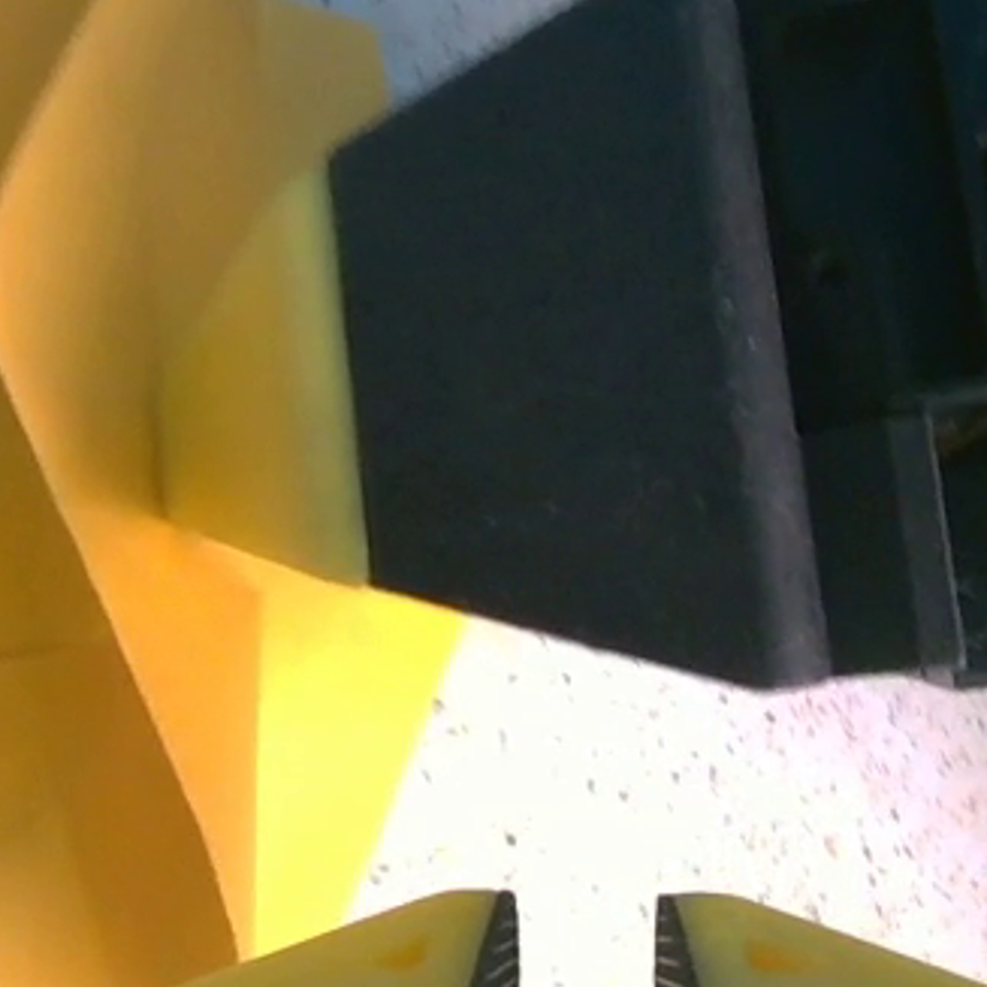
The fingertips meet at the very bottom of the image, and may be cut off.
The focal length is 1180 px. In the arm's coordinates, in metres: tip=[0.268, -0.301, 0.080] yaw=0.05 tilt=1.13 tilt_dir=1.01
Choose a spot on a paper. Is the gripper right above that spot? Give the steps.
Paper: at (152, 731)
Spot straight below the gripper: (125, 945)
Offset right in the picture ≈ -0.001 m
Offset up in the picture ≈ 0.024 m
Picture right, in the arm's axes = (cos(yaw), sin(yaw)) = (cos(0.05), sin(0.05)) = (0.999, 0.050)
Picture up, in the arm's axes = (-sin(yaw), cos(yaw)) = (-0.050, 0.999)
Move = offset right * picture right + offset up * picture up = -0.001 * (0.999, 0.050) + 0.024 * (-0.050, 0.999) = (-0.002, 0.024) m
Target = tip + move = (0.268, -0.301) + (-0.002, 0.024) = (0.266, -0.277) m
Distance to move = sqrt((-0.002)^2 + 0.024^2) = 0.024 m
Lined up (within 0.02 m)? 0.024 >= 0.02, so no
